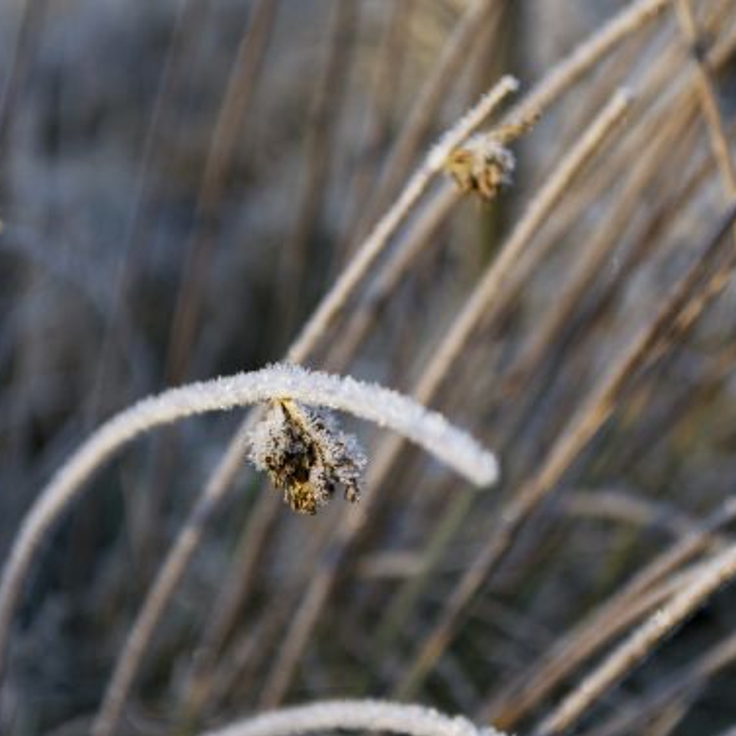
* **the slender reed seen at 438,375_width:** 0.3 centimetres
